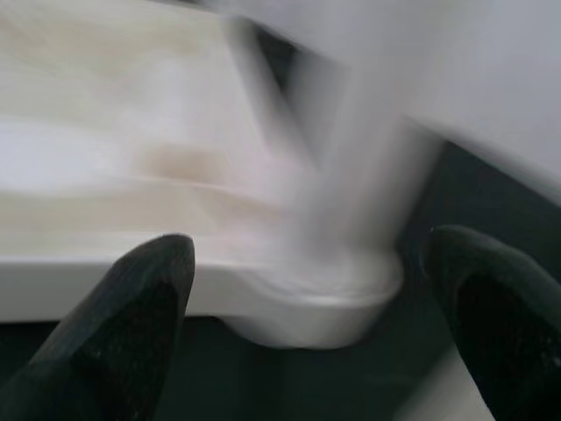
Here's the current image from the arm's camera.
What's the length of the vector from the spot at pixel (427, 240) to the spot at pixel (109, 284)?
A. 2cm B. 5cm C. 8cm D. 3cm
Answer: C
Between the spot at pixel (461, 269) and the spot at pixel (104, 316), what's the distance?
A. 8cm B. 16cm
Answer: A
distance camera the spot at pixel (109, 284)
A. 4cm B. 11cm C. 18cm D. 7cm
Answer: D
Range to the spot at pixel (532, 369)?
A. 6cm B. 12cm
Answer: A
How far does the camera sit from the spot at pixel (461, 269)?
A. 27cm B. 50cm C. 8cm D. 15cm
Answer: C
Say how far the spot at pixel (464, 280) is from the spot at pixel (532, 369).
A. 2cm B. 4cm C. 8cm
Answer: A
I'd like the distance from the camera to the spot at pixel (450, 290).
A. 4cm B. 18cm C. 8cm
Answer: C
